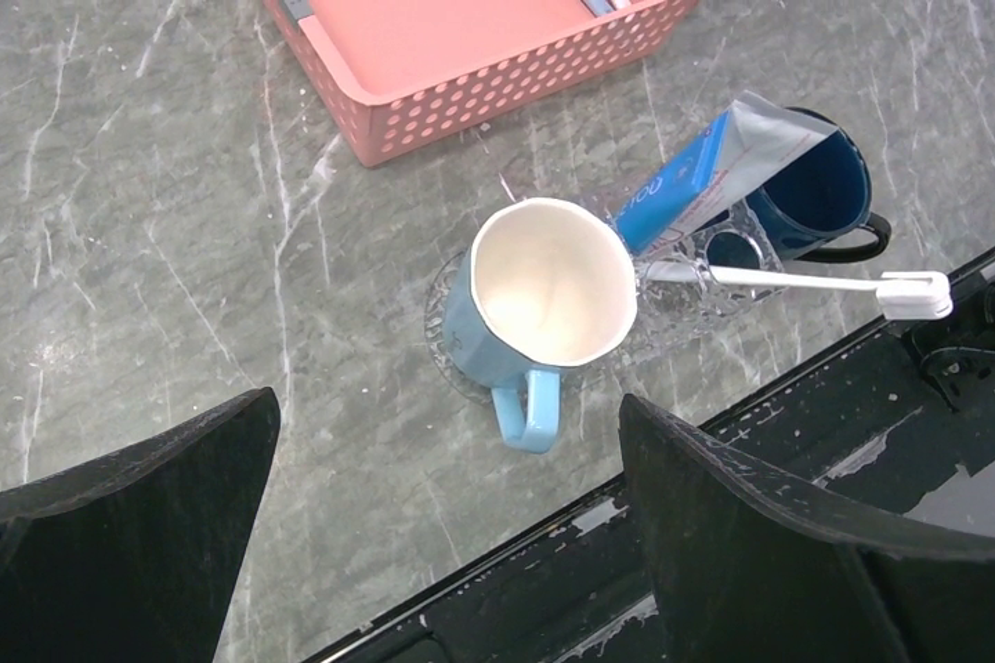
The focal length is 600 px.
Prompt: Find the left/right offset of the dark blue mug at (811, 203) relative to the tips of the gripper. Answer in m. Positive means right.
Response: +0.241

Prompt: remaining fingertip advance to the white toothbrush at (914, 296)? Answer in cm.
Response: 11.4

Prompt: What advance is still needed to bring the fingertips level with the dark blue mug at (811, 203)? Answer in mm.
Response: 254

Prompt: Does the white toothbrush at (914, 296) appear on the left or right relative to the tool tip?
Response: right

